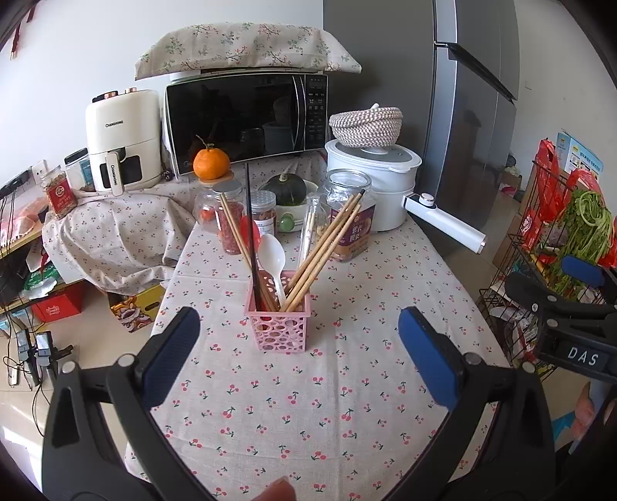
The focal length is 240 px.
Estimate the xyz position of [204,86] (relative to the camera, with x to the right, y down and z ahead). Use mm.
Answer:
(-221, -369, 441)

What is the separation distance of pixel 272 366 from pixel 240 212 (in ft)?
0.91

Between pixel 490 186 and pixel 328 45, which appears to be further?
pixel 490 186

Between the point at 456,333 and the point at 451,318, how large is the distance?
0.04 meters

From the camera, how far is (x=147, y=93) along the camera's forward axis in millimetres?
441

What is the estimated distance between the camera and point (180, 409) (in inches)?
8.94

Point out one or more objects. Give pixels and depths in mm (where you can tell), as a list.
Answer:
- air fryer [122,139]: 444 mm
- green squash [287,188]: 513 mm
- cherry-print tablecloth [308,404]: 249 mm
- pink perforated utensil holder [278,327]: 278 mm
- white spoon [272,257]: 306 mm
- white pot [375,185]

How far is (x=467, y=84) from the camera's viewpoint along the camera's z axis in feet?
1.34

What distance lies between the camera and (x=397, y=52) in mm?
486

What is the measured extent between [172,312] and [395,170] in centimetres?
48.6

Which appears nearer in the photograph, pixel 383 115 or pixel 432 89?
pixel 383 115

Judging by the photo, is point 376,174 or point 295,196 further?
point 295,196

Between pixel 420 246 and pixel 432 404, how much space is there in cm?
36.5

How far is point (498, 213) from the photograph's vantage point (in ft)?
4.28

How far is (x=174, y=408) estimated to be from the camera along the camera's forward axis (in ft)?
0.74

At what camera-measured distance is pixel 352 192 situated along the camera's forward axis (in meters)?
0.39

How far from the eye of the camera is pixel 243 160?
0.61 metres

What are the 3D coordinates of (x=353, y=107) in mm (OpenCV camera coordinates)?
(200, -488, 745)
